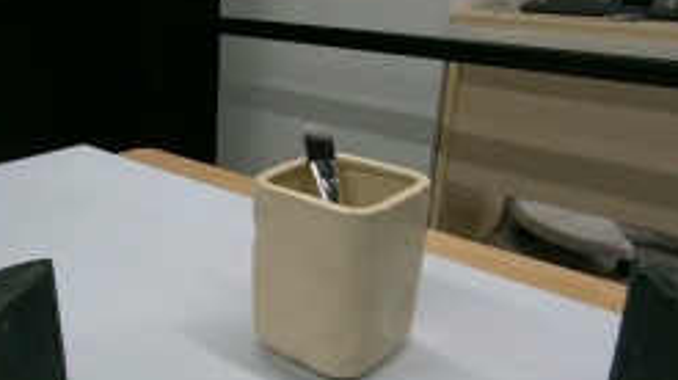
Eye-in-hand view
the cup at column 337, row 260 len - 13.4 cm
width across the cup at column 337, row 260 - 9.3 cm
